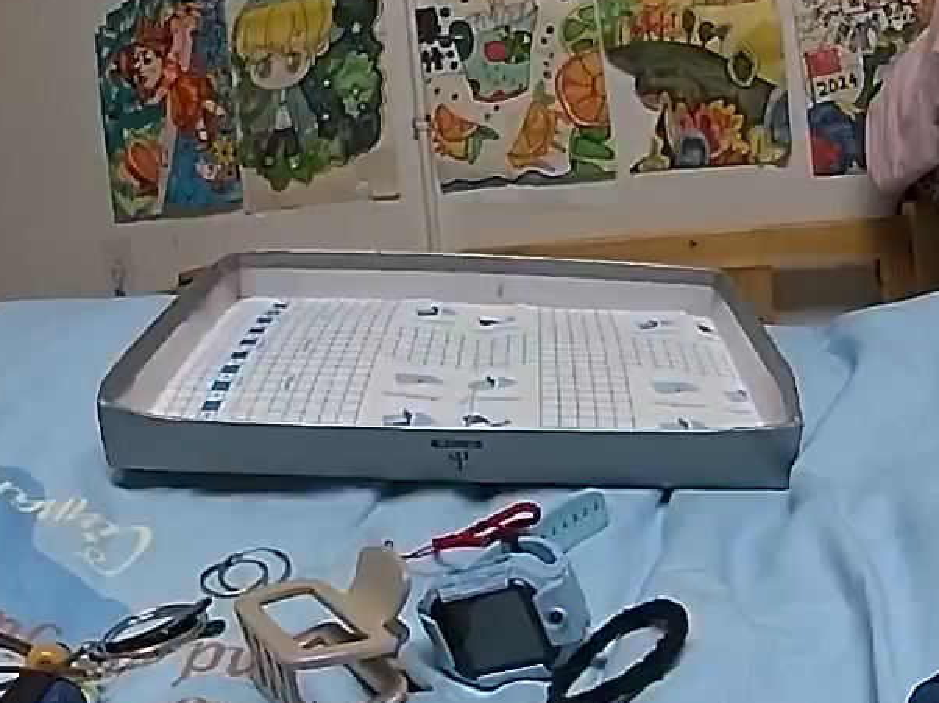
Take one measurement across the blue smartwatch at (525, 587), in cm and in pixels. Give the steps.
True size ~ 4.3 cm
Edges: (500, 541), (562, 654)
Apparent size = sqrt((562 - 500)**2 + (654 - 541)**2) = 129 px
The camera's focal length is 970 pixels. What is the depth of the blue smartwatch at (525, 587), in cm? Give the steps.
Depth = focal length * true size / apparent size = 970 * 4.3 / 129 = 32.3 cm
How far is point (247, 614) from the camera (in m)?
0.295
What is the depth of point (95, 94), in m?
1.459
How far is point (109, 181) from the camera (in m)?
1.490
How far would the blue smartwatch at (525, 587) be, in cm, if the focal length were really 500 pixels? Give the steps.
Depth = focal length * true size / apparent size = 500 * 4.3 / 129 = 16.7 cm
